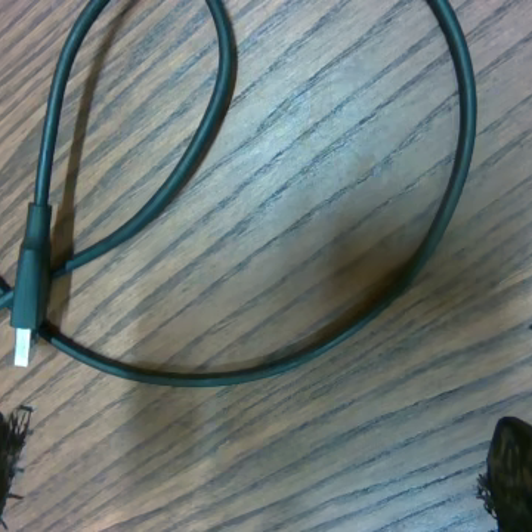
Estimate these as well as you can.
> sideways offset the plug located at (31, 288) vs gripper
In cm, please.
Just about 6.9 cm to the left.
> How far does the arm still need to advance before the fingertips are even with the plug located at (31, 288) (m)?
Roughly 0.057 m ahead of the tips.
